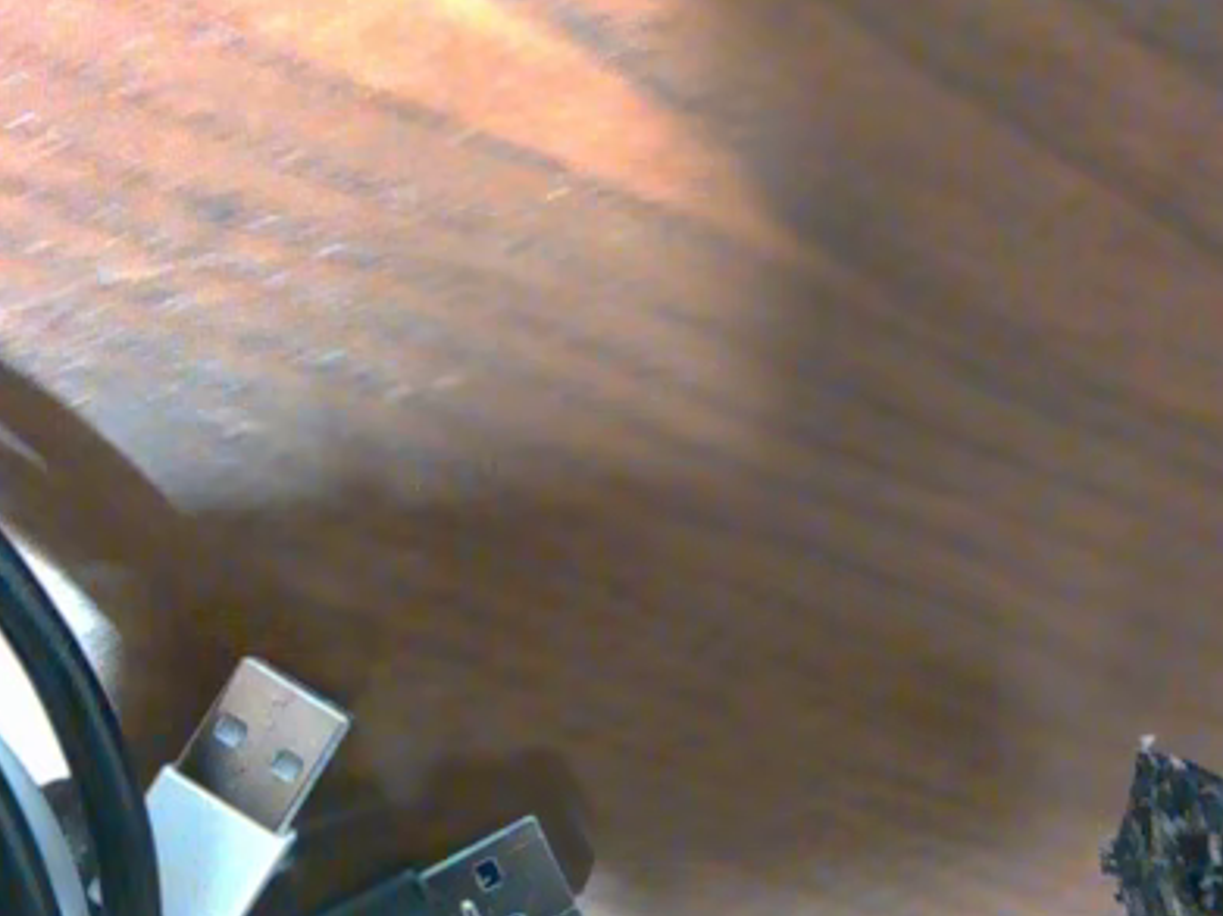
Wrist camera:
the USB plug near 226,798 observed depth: 0.094 m
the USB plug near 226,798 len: 0.024 m
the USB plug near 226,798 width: 0.013 m
